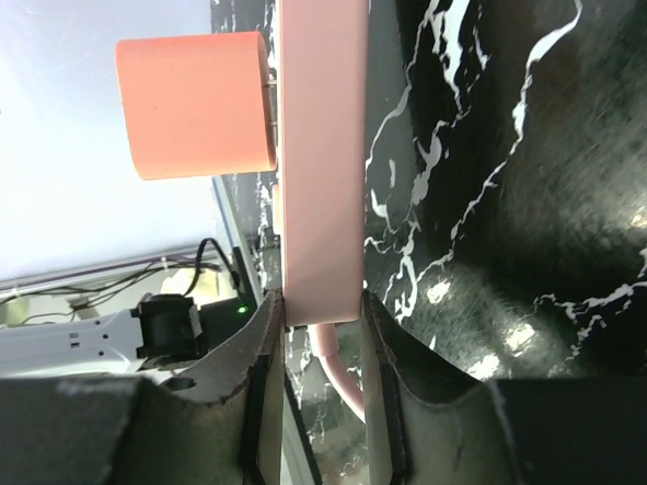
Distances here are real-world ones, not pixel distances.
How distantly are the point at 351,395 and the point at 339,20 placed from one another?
0.12 meters

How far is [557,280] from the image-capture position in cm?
10.5

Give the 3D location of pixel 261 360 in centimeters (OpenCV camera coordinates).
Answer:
(-1.2, 2.4, 8.6)

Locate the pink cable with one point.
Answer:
[337, 374]

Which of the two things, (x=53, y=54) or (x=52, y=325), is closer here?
(x=52, y=325)

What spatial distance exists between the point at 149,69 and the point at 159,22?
1.591ft

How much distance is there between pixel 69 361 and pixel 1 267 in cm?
48.8

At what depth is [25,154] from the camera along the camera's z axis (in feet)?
2.05

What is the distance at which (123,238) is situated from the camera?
83.2cm

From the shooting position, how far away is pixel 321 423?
0.36 meters

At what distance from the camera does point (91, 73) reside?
1.843 ft

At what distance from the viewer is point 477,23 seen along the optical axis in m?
0.11

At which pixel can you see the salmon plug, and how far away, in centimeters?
[196, 106], 13.4 centimeters

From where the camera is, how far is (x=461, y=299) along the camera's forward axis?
0.472 ft

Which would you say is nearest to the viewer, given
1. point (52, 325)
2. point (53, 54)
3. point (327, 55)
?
point (327, 55)

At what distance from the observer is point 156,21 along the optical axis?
534 millimetres

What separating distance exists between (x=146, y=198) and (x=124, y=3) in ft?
1.13

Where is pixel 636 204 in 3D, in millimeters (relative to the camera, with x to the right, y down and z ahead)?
(63, -8, 84)

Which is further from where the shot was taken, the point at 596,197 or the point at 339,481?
the point at 339,481
